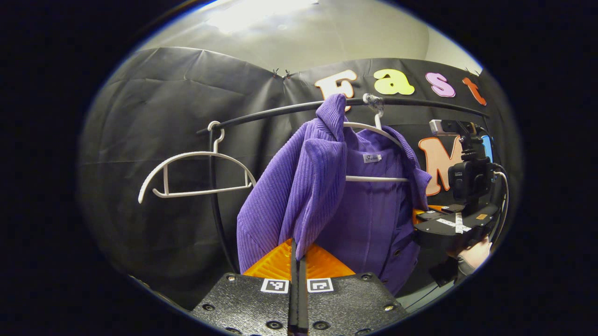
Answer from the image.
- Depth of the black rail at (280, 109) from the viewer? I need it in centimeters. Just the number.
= 27.2
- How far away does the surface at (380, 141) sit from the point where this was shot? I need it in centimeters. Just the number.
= 27.1
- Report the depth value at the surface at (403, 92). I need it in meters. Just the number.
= 0.519
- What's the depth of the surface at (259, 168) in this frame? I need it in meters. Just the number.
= 0.694
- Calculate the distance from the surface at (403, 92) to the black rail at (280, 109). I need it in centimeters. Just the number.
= 70.2
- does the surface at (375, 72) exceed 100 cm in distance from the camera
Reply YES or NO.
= NO
